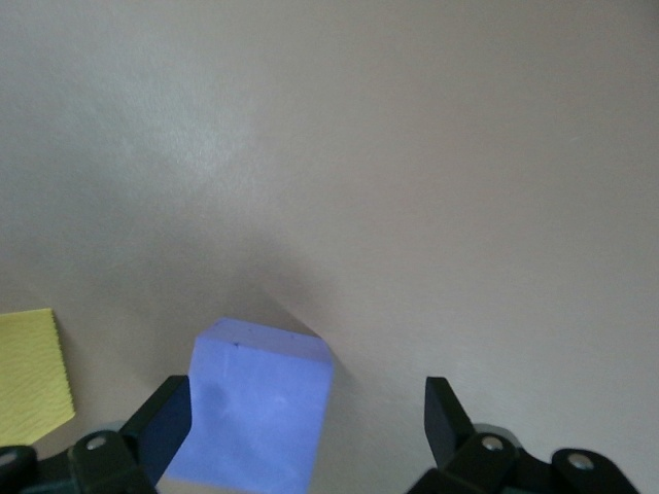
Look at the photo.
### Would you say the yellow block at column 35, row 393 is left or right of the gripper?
left

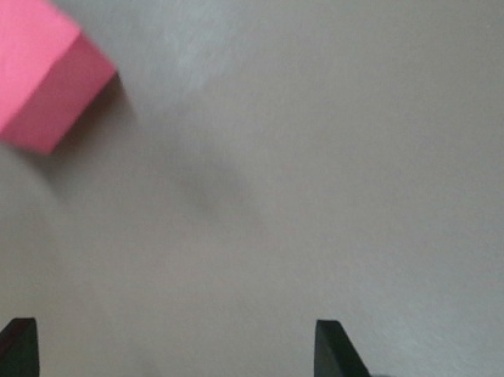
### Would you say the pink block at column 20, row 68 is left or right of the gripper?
left

